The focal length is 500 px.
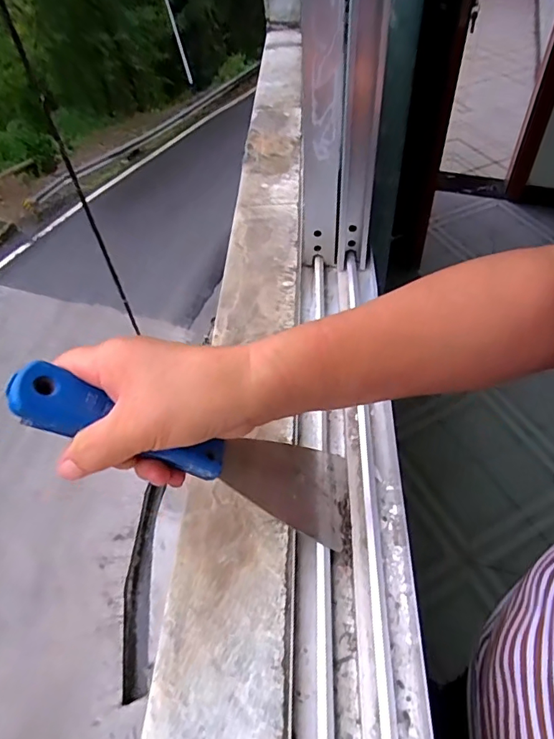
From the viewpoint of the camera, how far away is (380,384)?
0.30 m

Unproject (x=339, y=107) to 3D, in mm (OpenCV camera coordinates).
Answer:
(51, -212, 393)

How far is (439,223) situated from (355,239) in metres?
1.88

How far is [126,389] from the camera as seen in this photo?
0.850 ft

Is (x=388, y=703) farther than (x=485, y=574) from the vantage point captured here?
No

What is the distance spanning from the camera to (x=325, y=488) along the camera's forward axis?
351 mm

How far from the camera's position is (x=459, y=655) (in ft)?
3.62

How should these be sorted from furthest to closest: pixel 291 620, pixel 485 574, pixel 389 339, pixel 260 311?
pixel 485 574 > pixel 260 311 > pixel 291 620 > pixel 389 339

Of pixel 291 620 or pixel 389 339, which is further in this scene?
pixel 291 620

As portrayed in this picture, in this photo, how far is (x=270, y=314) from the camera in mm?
482

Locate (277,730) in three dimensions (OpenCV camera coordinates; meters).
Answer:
(0.001, 0.197, 0.278)

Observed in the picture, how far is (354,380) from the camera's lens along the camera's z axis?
291mm

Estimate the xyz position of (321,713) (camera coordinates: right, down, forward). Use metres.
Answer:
(0.026, 0.193, 0.285)

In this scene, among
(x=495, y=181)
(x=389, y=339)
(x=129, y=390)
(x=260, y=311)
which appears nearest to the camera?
(x=129, y=390)

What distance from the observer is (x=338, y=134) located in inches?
16.08

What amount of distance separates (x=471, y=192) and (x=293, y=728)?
2.42 meters

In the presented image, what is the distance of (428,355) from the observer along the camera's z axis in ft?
0.97

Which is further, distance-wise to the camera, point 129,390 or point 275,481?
point 275,481

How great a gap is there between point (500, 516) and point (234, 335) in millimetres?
1172

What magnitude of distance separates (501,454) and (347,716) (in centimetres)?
125.3

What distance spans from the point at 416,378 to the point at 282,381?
9.2 centimetres

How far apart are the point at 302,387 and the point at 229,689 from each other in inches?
7.09

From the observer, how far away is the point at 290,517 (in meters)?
0.32
